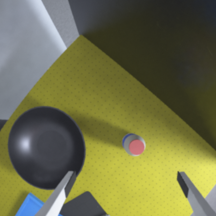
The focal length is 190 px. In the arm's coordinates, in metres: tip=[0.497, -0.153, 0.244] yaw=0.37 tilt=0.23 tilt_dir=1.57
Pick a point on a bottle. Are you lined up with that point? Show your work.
Bottle: pixel (133, 144)
Spot straight below the gripper: (115, 140)
Offset right in the image ≈ 0.033 m
Offset up in the image ≈ 0.002 m
Image right, in the arm's axes = (cos(yaw), sin(yaw)) = (cos(0.37), sin(0.37)) = (0.932, 0.362)
Image up, in the arm's axes = (-sin(yaw), cos(yaw)) = (-0.362, 0.932)
Move = offset right × image right + offset up × image up = 0.033 × (0.932, 0.362) + 0.002 × (-0.362, 0.932) = (0.030, 0.014) m
Target = tip + move = (0.497, -0.153) + (0.030, 0.014) = (0.527, -0.139) m
Length of the move = √(0.030² + 0.014²) = 0.033 m
Lined up (within 0.02 m)? 0.033 ≥ 0.02, so no
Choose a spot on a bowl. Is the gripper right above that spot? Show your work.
Bowl: pixel (46, 146)
Spot straight below the gripper: (115, 140)
Offset right in the image ≈ -0.176 m
Offset up in the image ≈ -0.020 m
Image right, in the arm's axes = (cos(yaw), sin(yaw)) = (cos(0.37), sin(0.37)) = (0.932, 0.362)
Image up, in the arm's axes = (-sin(yaw), cos(yaw)) = (-0.362, 0.932)
Move = offset right × image right + offset up × image up = -0.176 × (0.932, 0.362) + (-0.020) × (-0.362, 0.932) = (-0.157, -0.082) m
Target = tip + move = (0.497, -0.153) + (-0.157, -0.082) = (0.340, -0.235) m
Length of the move = √((-0.157)² + (-0.082)²) = 0.177 m
Lined up (within 0.02 m)? 0.177 ≥ 0.02, so no
